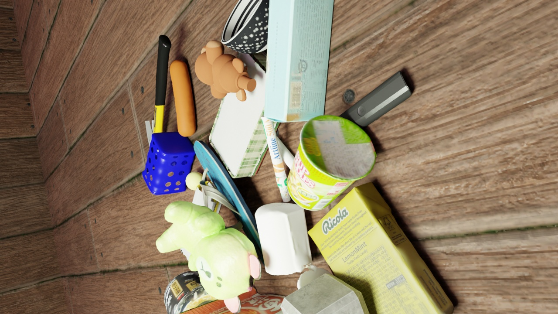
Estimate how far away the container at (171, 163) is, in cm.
89.3
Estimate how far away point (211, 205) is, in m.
0.851
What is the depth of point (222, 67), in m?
0.590
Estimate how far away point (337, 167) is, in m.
0.476
